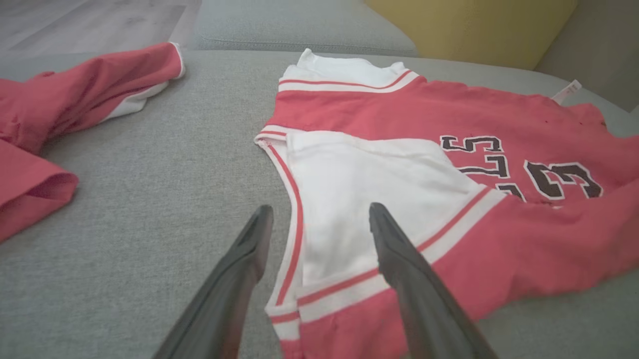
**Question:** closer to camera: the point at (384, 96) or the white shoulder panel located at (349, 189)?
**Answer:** the white shoulder panel located at (349, 189)

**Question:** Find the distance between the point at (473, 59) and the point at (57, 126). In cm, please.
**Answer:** approx. 75.8 cm

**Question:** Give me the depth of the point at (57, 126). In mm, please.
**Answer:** approx. 167 mm

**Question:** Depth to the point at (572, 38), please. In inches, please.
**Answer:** approx. 22.7 in

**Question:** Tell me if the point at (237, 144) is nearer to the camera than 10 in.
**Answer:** yes

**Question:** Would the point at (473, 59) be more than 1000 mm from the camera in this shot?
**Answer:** no

